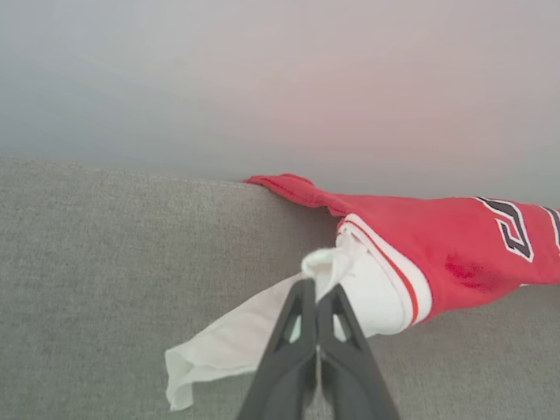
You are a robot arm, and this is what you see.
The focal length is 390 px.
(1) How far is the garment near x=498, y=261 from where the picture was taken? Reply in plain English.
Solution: From where the picture was taken, the garment near x=498, y=261 is about 17.7 centimetres away.
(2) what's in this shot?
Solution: A dark gripper is at a piece of white cloth, with a red and white fabric item lying next to it on a grey textured surface.
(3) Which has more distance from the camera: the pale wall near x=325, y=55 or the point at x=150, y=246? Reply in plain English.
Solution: Of the point at x=150, y=246 and the pale wall near x=325, y=55, the one with the larger depth is the pale wall near x=325, y=55.
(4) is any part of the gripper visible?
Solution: Yes, its dark fingers.
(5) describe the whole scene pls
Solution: Dark gripper fingers reach up from the bottom edge toward a white piece of cloth. A red fabric item with white trim and black-and-white lettering stretches off to the right on a grey woven-looking surface. Behind it is a plain pale grey background with a faint reddish tint on the right.
